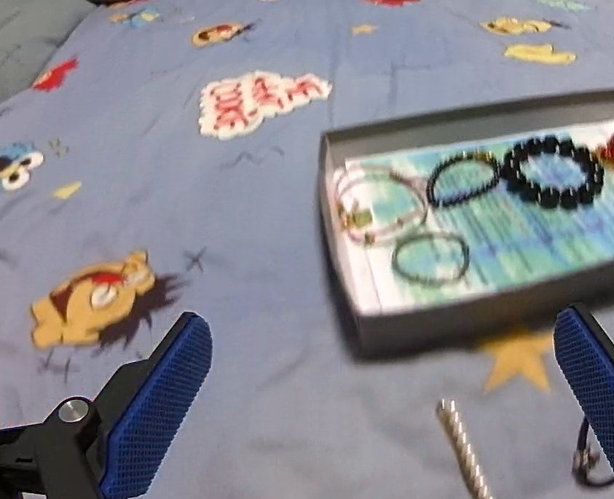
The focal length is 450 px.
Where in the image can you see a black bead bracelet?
[556,173]

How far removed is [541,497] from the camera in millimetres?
163

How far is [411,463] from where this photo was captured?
18.5cm

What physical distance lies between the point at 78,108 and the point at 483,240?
0.51 metres

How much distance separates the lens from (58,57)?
0.68 meters

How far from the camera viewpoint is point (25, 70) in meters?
0.63

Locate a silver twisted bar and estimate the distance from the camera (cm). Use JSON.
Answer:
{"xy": [465, 461], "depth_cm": 18.1}

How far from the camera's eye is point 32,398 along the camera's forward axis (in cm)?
21.9

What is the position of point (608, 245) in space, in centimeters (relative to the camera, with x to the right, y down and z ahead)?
(19.0, 0.3, 24.0)

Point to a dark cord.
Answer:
(589, 461)

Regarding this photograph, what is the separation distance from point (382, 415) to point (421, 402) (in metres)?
0.02

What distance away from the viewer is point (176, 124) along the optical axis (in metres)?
0.45

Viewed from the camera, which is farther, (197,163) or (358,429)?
(197,163)

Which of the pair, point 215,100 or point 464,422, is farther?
point 215,100

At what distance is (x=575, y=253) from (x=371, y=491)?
18.5 centimetres

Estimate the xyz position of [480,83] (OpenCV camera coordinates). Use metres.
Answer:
(0.185, -0.179, 0.436)

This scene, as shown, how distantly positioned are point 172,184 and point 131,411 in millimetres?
318

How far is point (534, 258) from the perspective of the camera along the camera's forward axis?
24.8 centimetres

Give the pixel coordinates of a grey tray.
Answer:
(553,315)

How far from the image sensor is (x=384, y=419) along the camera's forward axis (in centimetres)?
20.0

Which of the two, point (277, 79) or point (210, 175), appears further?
point (277, 79)
